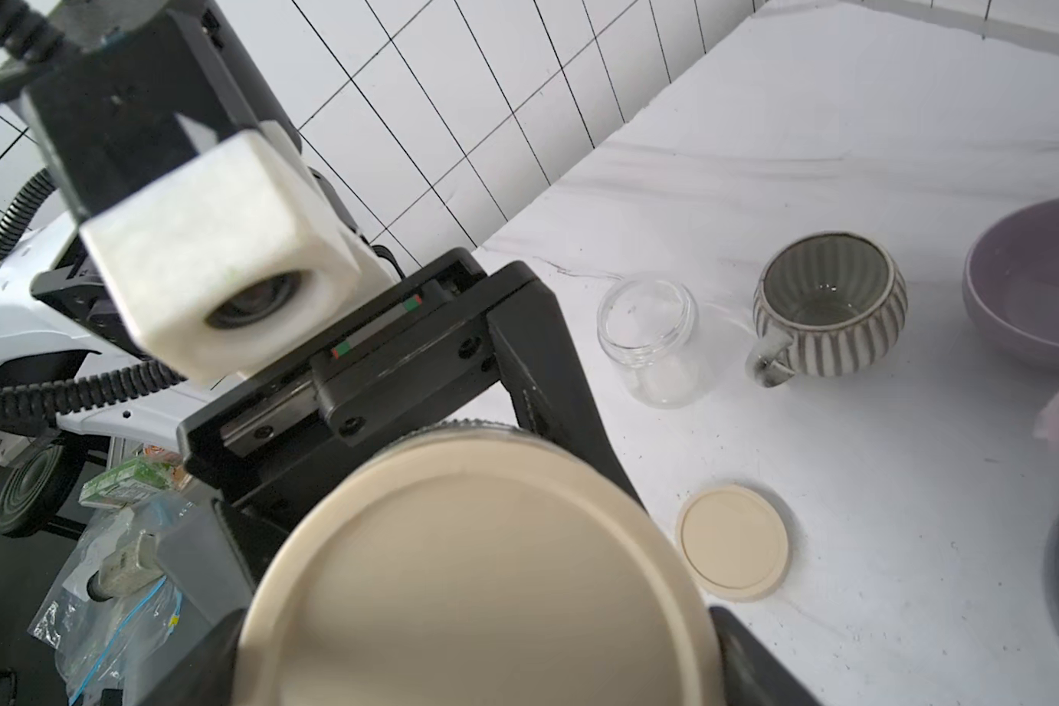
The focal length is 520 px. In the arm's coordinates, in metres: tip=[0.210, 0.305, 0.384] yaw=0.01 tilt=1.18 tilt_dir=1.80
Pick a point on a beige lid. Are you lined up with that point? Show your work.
Beige lid: at (477, 656)
Spot straight below the gripper: (478, 641)
Error right in the image ≈ 0.004 m
Error up in the image ≈ -0.004 m
Image right, in the arm's axes = (cos(yaw), sin(yaw)) = (cos(0.01), sin(0.01)) = (1.000, 0.010)
Image up, in the arm's axes = (-sin(yaw), cos(yaw)) = (-0.010, 1.000)
Move = error right × image right + error up × image up = 0.004 × (1.000, 0.010) + (-0.004) × (-0.010, 1.000) = (0.004, -0.004) m
Goal = tip + move = (0.210, 0.305) + (0.004, -0.004) = (0.214, 0.301) m
Length of the move = √(0.004² + (-0.004)²) = 0.006 m
Lined up (within 0.02 m)? 0.006 < 0.02, so yes
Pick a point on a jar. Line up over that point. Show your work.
Jar: at (646, 311)
Spot straight below the gripper: (478, 641)
Error right in the image ≈ 0.024 m
Error up in the image ≈ 0.283 m
Image right, in the arm's axes = (cos(yaw), sin(yaw)) = (cos(0.01), sin(0.01)) = (1.000, 0.010)
Image up, in the arm's axes = (-sin(yaw), cos(yaw)) = (-0.010, 1.000)
Move = error right × image right + error up × image up = 0.024 × (1.000, 0.010) + 0.283 × (-0.010, 1.000) = (0.021, 0.283) m
Goal = tip + move = (0.210, 0.305) + (0.021, 0.283) = (0.231, 0.588) m
Length of the move = √(0.021² + 0.283²) = 0.284 m
Already lined up (within 0.02 m)? 0.284 ≥ 0.02, so no
